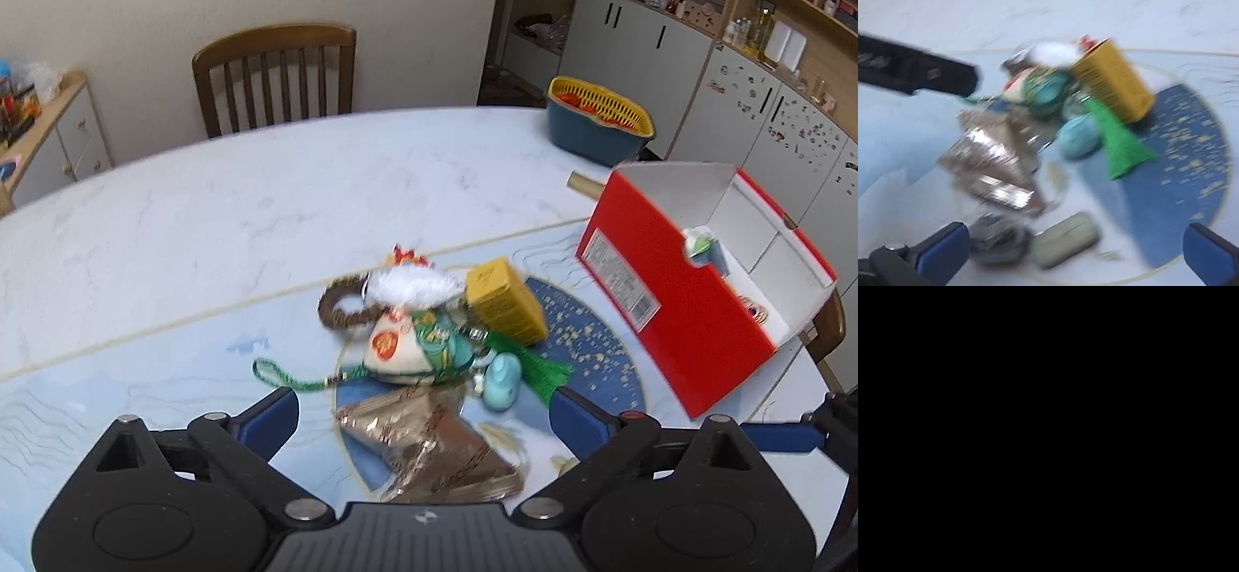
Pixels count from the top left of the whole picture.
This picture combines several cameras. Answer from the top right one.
Query: will need to grip the grey-green case near column 1066, row 240, how wide is it
Answer in a sentence.
Result: It measures about 2.7 cm.
Query: From the image, estimate how long the grey-green case near column 1066, row 240 really is. Tell me briefly.
Result: Around 5.4 cm long.
Query: Camera-to-grey-green case near column 1066, row 240 range? Answer in a sentence.
Result: It's roughly 25.2 cm from the lens.
